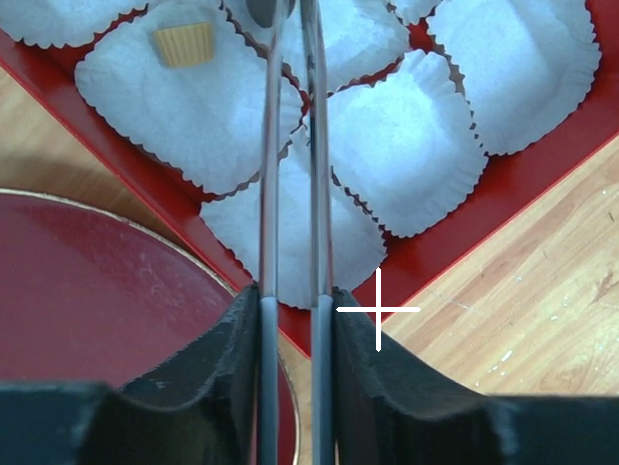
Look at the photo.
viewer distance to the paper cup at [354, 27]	21cm
